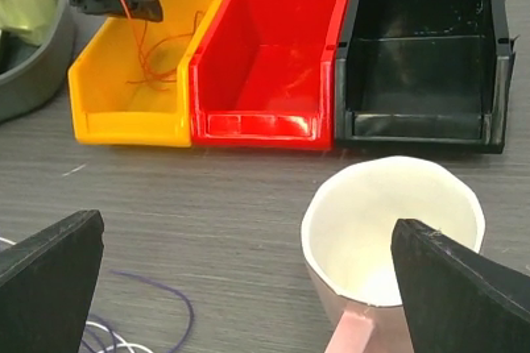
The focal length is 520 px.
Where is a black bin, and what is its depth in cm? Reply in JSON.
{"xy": [426, 55], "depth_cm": 47.9}
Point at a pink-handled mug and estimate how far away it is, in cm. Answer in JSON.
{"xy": [355, 210], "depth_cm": 27.2}
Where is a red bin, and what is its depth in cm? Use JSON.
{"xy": [261, 65], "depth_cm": 52.9}
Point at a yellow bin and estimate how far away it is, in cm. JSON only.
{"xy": [103, 73], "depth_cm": 49.8}
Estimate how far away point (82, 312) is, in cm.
13.5
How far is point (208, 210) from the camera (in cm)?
42.1
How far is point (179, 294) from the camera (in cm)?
37.4
